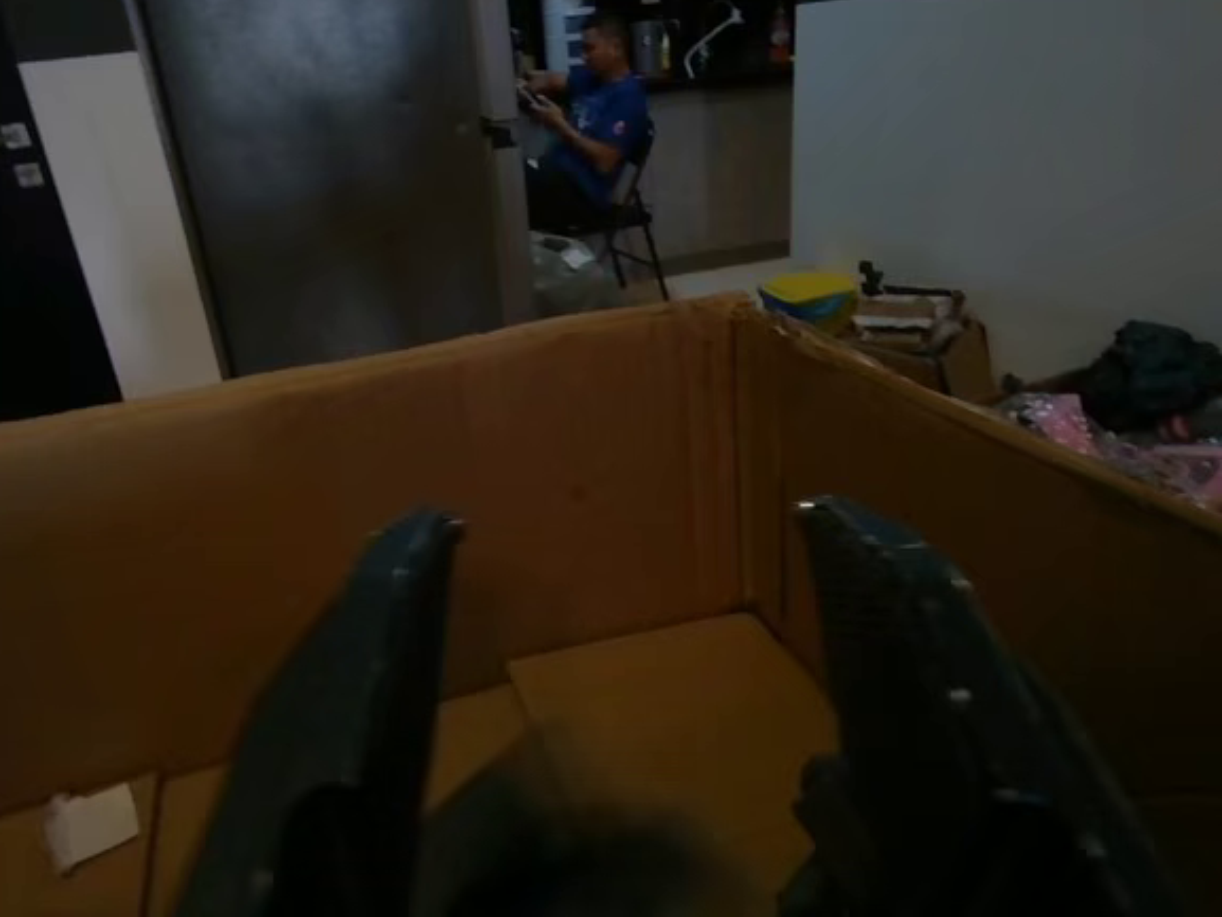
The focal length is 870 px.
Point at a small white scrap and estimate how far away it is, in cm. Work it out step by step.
Position in the image: (79, 824)
Opposite edges: (45, 838), (138, 818)
Apparent size = √((138 − 45)² + (838 − 818)²) = 95 px
Actual size ≈ 5.0 cm
Depth = focal length × actual size / apparent size = 870 × 5.0 / 95 = 45.8 cm
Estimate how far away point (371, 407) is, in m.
0.477
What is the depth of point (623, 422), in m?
0.519
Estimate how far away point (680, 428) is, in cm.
52.7
